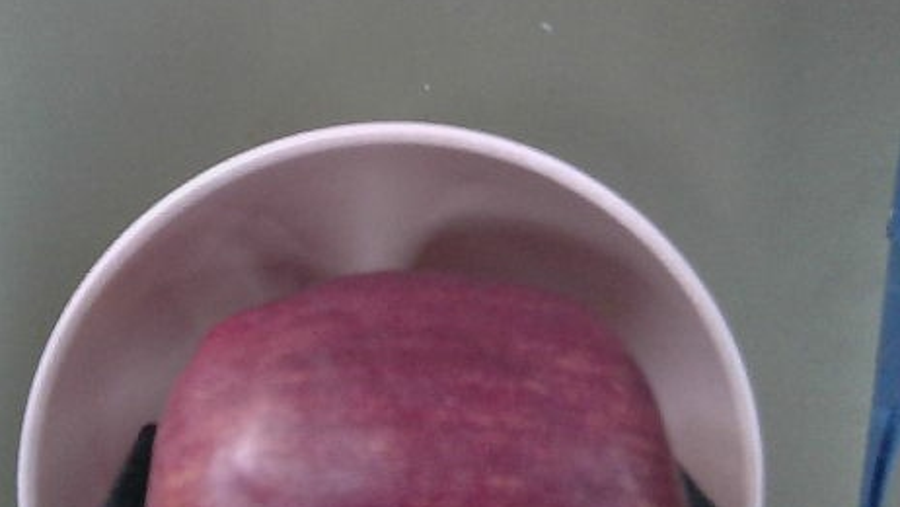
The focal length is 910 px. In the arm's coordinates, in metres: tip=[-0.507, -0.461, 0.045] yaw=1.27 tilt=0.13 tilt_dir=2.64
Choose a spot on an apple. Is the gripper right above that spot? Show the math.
Apple: at (415, 506)
Going straight down, the gripper lands at: (391, 471)
Offset right in the image: about -0.001 m
Offset up in the image: about 0.014 m, ignoring height (the point only appears below the landing spot because of the viewpoint)
Image right, in the arm's axes = (cos(yaw), sin(yaw)) = (cos(1.27), sin(1.27)) = (0.296, 0.955)
Image up, in the arm's axes = (-sin(yaw), cos(yaw)) = (-0.955, 0.296)
Move = offset right * image right + offset up * image up = -0.001 * (0.296, 0.955) + 0.014 * (-0.955, 0.296) = (-0.014, 0.003) m
New position = tip + move = (-0.507, -0.461) + (-0.014, 0.003) = (-0.521, -0.458) m
Length of the move = sqrt((-0.014)^2 + 0.003^2) = 0.014 m
Lined up (within 0.02 m)? 0.014 < 0.02, so yes
